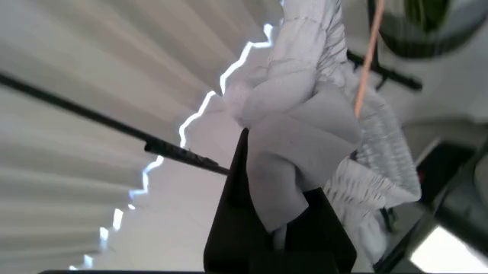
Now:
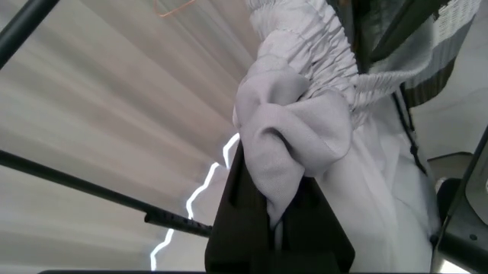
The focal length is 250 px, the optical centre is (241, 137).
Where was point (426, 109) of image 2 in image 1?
[440, 66]
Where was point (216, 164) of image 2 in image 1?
[213, 93]
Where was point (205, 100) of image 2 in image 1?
[207, 22]
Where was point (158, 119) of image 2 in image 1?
[154, 38]
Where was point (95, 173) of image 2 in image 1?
[87, 90]
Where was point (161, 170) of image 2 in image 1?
[156, 94]
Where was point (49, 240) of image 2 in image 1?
[45, 151]
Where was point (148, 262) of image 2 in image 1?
[140, 178]
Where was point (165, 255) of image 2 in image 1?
[157, 174]
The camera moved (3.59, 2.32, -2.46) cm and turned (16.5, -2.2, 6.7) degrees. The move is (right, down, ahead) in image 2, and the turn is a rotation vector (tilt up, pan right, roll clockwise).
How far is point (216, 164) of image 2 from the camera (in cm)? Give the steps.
Match in image 1: (213, 93)
Lens distortion: small
With the camera's turn undone = (213, 93) rotated by (-16.5, 2.2, -6.7) degrees = (222, 168)
Shift in x = 222 - 216 = 6 px, too small to triangulate
Depth by eye: about 155.8 cm
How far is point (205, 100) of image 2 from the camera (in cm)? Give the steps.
Match in image 1: (207, 22)
Lens distortion: small
With the camera's turn undone = (207, 22) rotated by (-16.5, 2.2, -6.7) degrees = (211, 105)
Shift in x = 211 - 205 = 6 px, too small to triangulate
Depth by eye: about 138.1 cm
